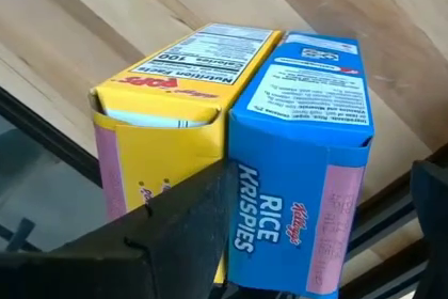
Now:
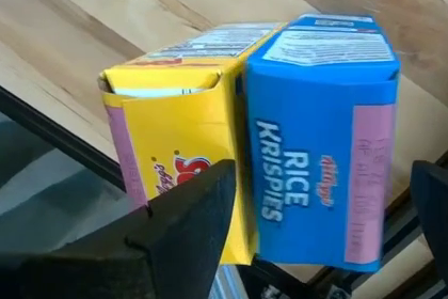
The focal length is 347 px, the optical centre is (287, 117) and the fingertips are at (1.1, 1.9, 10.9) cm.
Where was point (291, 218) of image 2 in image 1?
[261, 251]
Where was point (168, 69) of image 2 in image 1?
[165, 96]
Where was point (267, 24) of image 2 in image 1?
[257, 32]
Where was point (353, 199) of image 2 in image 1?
[319, 241]
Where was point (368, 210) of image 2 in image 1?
[331, 252]
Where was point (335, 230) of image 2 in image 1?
[300, 265]
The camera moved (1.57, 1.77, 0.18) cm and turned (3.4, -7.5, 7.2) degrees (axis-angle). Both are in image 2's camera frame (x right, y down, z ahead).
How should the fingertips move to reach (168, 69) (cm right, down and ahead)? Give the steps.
Match in image 1: (165, 96)
Lens distortion: small
Corrected for the turn = (165, 96) rotated by (-3.4, 7.5, -7.2) degrees = (214, 129)
Parallax in y = 129 - 69 = 60 px
Pixels from centre = 129 - 117 = 12 px
Depth = (focal length * move down - pixels from centre * move ahead) / parallax = (347 * 1.77 - 12 * 0.18) / 60 = (614.19 - 2.16) / 60 = 612.03 / 60 = 10.2 cm
Right of the camera = (x - centre x) * depth / focal length = (168 - 287) * 10.2 / 347 = -3.5 cm
Down from the camera = (y - centre y) * depth / focal length = (69 - 117) * 10.2 / 347 = -1.4 cm
Offset = (right, down, depth) - fingertips = (-3.5, -1.4, 10.2) - (1.1, 1.9, 10.9) = (-4.6, -3.3, -0.7) cm
Would closing now pinch that exact spot? no
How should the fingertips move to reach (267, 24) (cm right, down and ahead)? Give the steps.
Match in image 1: (257, 32)
Lens distortion: small
Corrected for the turn = (257, 32) rotated by (-3.4, 7.5, -7.2) degrees = (294, 55)
Parallax in y = 55 - 24 = 31 px
Pixels from centre = 55 - 117 = -62 px
Depth = (focal length * move down - pixels from centre * move ahead) / parallax = (347 * 1.77 - (-62) * 0.18) / 31 = (614.19 - (-11.16)) / 31 = 625.35 / 31 = 20.2 cm
Right of the camera = (x - centre x) * depth / focal length = (267 - 287) * 20.2 / 347 = -1.2 cm
Down from the camera = (y - centre y) * depth / focal length = (24 - 117) * 20.2 / 347 = -5.4 cm
Offset = (right, down, depth) - fingertips = (-1.2, -5.4, 20.2) - (1.1, 1.9, 10.9) = (-2.3, -7.3, 9.3) cm
Would closing now pinch that exact spot? no
